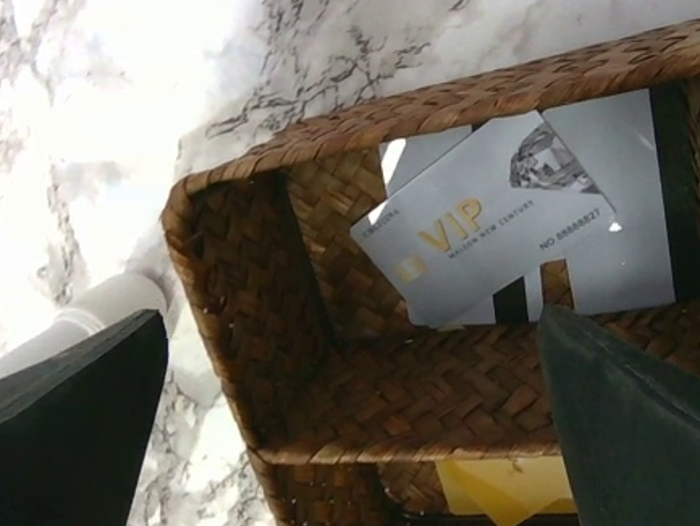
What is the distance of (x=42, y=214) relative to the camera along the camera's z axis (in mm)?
310

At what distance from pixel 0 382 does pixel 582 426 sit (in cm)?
9.9

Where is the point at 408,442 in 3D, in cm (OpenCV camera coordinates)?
(1.8, 5.4, 19.4)

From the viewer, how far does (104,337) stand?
0.403 ft

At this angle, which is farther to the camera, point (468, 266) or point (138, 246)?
point (138, 246)

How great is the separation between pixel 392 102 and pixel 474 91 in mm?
37

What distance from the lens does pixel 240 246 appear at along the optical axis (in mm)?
220

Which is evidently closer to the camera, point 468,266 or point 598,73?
point 598,73

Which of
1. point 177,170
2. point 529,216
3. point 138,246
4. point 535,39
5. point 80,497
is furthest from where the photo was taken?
point 138,246

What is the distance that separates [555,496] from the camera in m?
0.265

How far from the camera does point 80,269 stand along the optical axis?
0.315m

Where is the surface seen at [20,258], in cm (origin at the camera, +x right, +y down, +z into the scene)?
(-16.7, -0.3, 32.6)

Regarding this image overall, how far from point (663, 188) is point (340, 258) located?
124 mm

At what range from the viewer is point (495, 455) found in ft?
0.592

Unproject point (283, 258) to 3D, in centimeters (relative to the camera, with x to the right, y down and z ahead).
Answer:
(-2.6, -0.2, 25.0)

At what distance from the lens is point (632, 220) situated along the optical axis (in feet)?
0.708

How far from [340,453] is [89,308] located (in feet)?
0.414

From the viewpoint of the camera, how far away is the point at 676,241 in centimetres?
21.4

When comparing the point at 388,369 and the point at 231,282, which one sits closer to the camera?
the point at 231,282

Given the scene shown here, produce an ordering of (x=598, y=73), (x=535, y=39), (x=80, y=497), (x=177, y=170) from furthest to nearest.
(x=177, y=170) → (x=535, y=39) → (x=598, y=73) → (x=80, y=497)

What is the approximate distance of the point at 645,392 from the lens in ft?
0.292

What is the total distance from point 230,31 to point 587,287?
16.6 cm

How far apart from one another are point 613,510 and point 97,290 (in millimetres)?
231
